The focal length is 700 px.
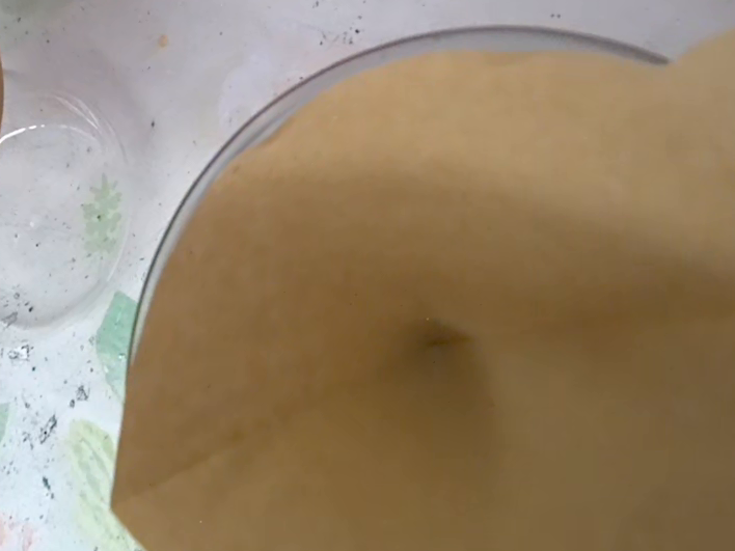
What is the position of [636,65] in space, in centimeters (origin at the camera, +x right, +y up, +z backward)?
(3.3, 2.6, -10.0)

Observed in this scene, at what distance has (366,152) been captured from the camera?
110 mm

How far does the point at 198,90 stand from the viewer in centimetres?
30.7

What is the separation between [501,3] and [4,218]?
0.240 meters

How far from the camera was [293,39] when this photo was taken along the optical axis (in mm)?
307

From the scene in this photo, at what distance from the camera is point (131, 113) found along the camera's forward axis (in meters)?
0.308

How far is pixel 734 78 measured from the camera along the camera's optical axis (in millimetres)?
97

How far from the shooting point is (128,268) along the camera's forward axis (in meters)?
0.298

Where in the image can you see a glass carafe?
(56, 210)

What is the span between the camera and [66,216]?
304 millimetres

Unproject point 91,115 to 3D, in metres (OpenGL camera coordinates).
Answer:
(-0.132, 0.071, -0.310)

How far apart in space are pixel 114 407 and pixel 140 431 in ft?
0.657

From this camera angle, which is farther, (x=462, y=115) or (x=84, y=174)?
(x=84, y=174)

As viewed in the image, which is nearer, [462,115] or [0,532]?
[462,115]

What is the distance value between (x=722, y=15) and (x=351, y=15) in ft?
0.440

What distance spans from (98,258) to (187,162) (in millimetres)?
58

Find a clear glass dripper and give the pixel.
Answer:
(413, 49)

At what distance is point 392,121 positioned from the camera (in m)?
0.107
